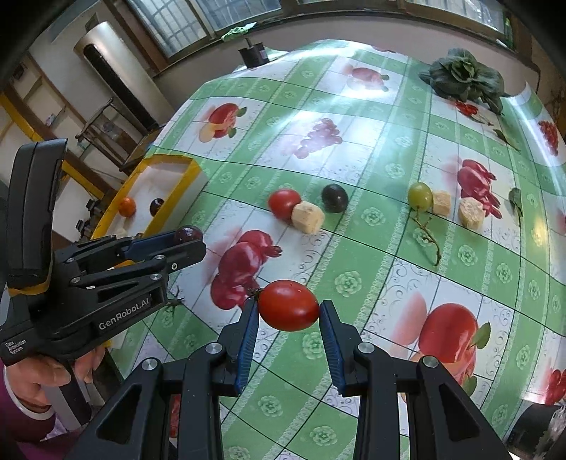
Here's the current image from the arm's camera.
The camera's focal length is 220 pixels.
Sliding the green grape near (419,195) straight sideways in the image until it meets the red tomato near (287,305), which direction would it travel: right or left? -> Left
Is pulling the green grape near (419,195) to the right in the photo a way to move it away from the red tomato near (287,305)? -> Yes
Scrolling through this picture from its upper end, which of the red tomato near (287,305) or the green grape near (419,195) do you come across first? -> The green grape
